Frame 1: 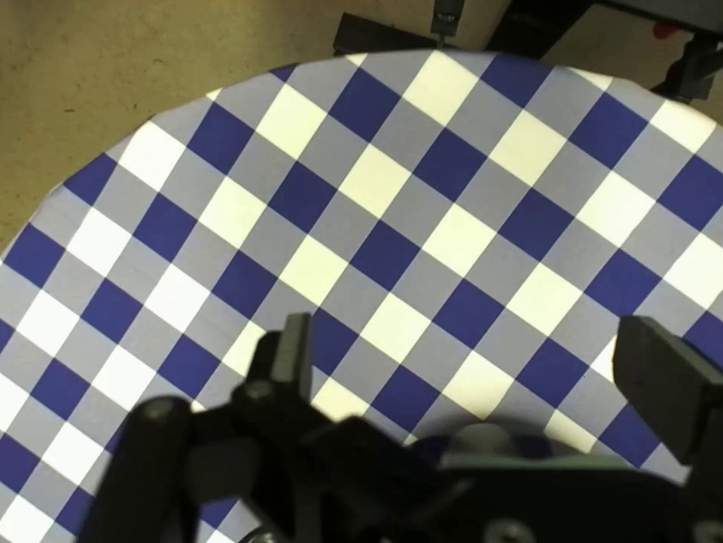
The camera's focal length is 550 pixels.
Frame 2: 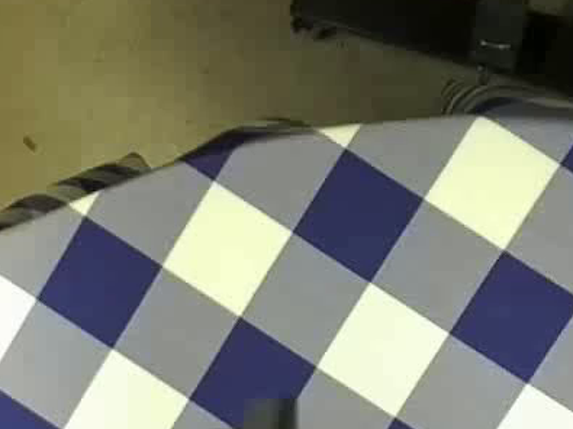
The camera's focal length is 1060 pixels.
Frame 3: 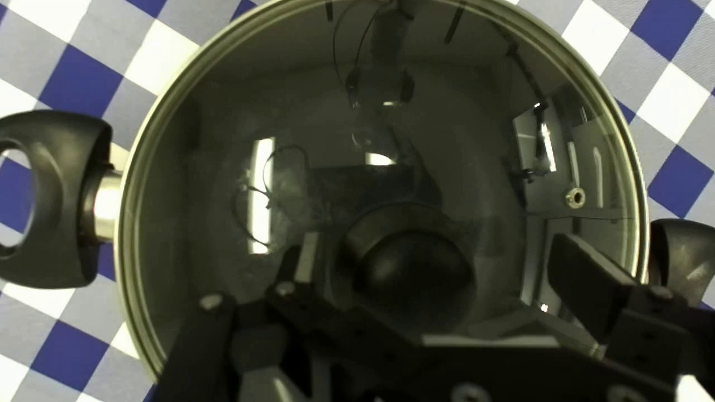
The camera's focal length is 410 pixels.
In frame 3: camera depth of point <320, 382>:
9.8 cm.
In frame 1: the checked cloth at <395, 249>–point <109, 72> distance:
109.4 cm.
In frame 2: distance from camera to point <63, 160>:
131.8 cm.
